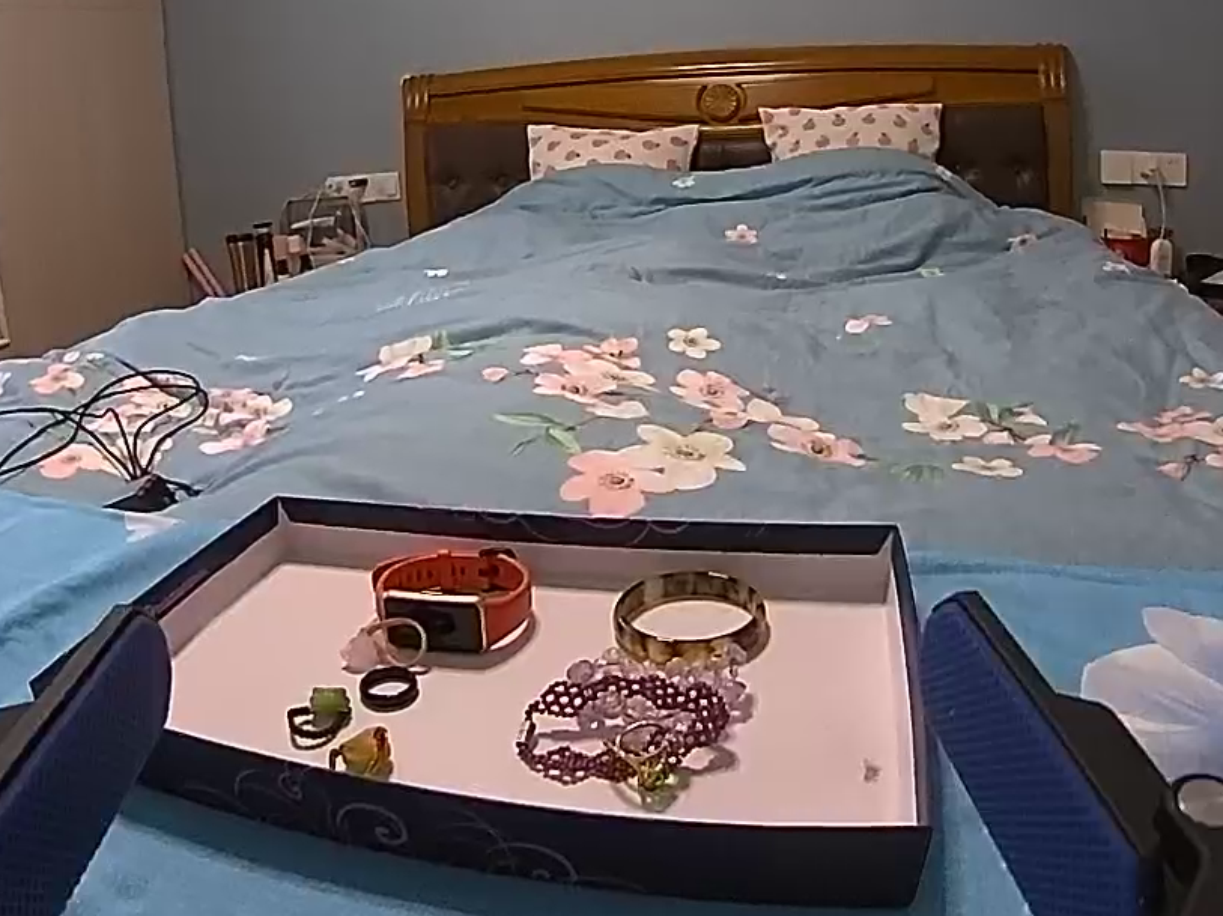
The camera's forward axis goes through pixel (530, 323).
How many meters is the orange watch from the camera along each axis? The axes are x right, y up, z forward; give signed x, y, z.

(-0.023, -0.098, 0.350)

